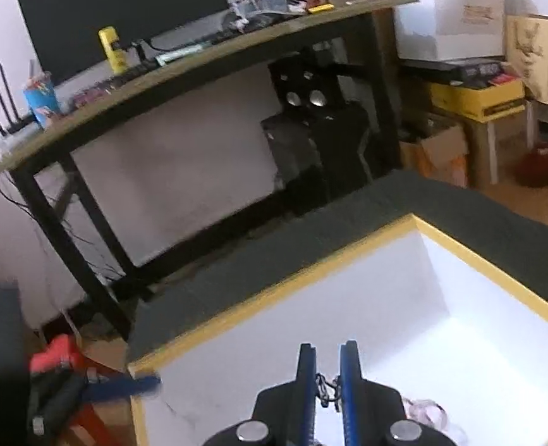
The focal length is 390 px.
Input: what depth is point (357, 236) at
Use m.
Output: 0.555 m
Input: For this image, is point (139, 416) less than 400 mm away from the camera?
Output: yes
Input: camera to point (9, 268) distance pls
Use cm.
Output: 124.6 cm
